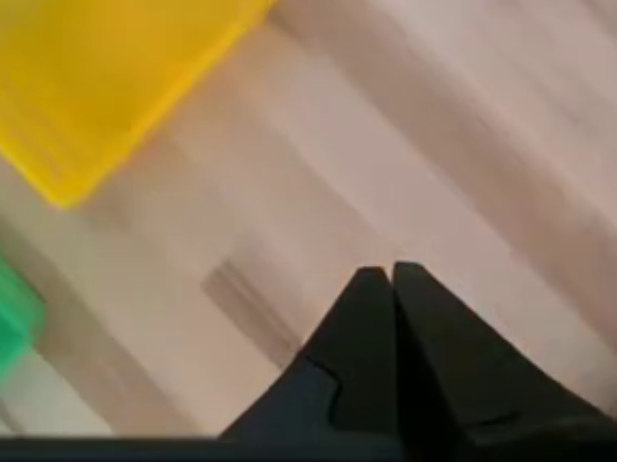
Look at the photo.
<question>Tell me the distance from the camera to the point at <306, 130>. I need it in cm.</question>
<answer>35.6 centimetres</answer>
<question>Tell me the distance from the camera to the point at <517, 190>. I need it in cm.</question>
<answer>35.0 centimetres</answer>
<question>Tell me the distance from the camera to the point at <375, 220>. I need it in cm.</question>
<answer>35.9 centimetres</answer>
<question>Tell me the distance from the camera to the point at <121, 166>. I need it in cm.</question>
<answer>36.7 centimetres</answer>
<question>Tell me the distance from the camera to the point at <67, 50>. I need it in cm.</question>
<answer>35.7 centimetres</answer>
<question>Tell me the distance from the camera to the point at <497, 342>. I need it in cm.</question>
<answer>7.6 centimetres</answer>
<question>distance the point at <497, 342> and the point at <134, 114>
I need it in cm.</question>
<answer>31.4 centimetres</answer>
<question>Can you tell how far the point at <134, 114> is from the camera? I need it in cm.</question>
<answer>36.0 centimetres</answer>
